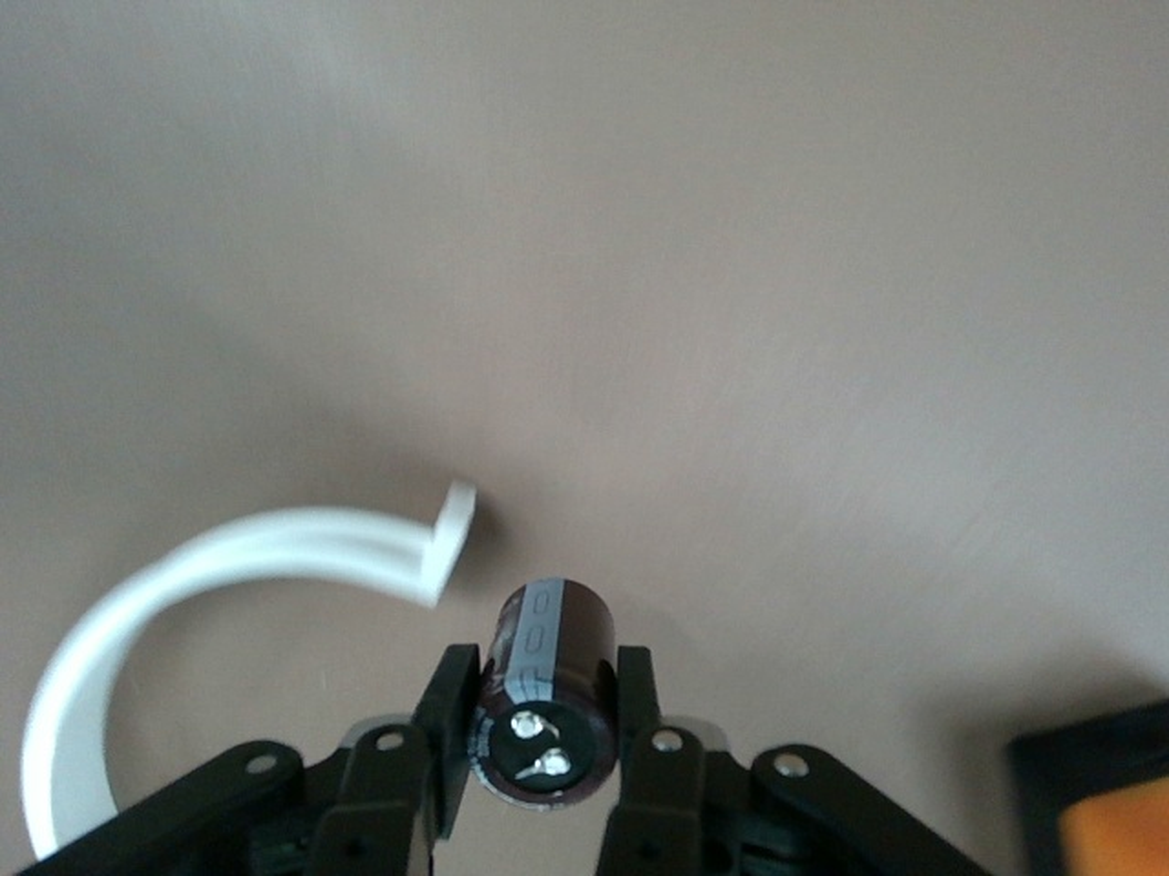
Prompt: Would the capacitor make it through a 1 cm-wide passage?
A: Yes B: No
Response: B

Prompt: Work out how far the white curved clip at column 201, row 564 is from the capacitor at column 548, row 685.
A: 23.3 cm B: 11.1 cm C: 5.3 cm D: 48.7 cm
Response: B

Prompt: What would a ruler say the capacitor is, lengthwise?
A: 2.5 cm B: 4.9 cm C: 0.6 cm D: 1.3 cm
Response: B

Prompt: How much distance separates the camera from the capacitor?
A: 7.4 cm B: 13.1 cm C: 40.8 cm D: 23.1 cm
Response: B

